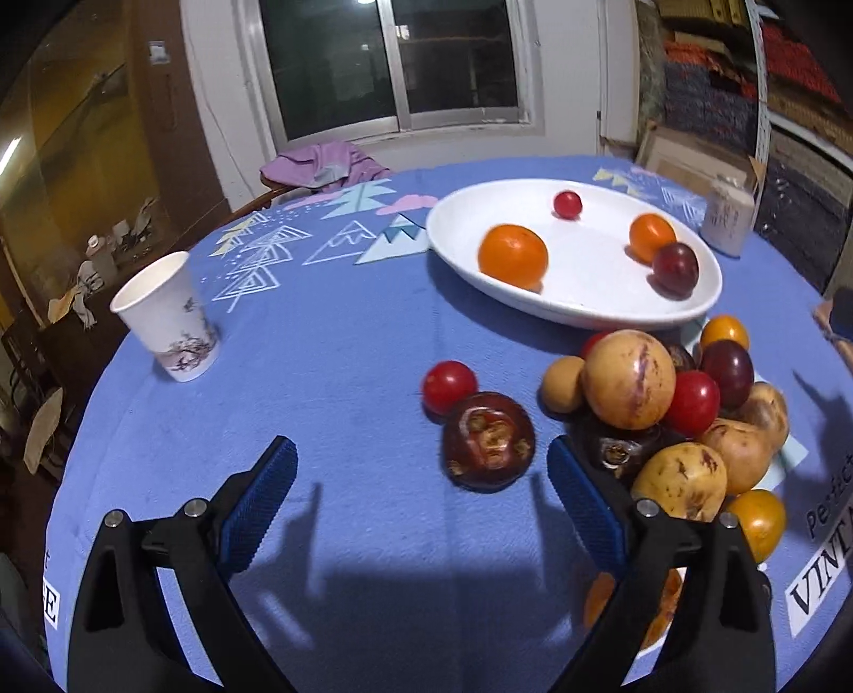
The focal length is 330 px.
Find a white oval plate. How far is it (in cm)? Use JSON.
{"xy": [597, 315], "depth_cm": 15.2}
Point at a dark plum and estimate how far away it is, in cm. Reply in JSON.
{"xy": [676, 268], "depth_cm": 17.7}
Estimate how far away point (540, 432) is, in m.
0.150
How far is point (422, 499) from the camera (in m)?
0.134
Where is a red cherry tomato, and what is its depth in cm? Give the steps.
Position in the image: (449, 385)
Opposite edges: (423, 406), (468, 368)
Size in pixels = √((468 - 423)² + (406 - 368)²) = 59 px
Real size ≈ 2.9 cm
Distance from the camera = focal length × real size / size in pixels = 330 × 2.9 / 59 = 16.2 cm
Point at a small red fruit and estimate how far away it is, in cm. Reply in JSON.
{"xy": [566, 204], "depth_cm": 29.0}
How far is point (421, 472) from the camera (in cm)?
14.4
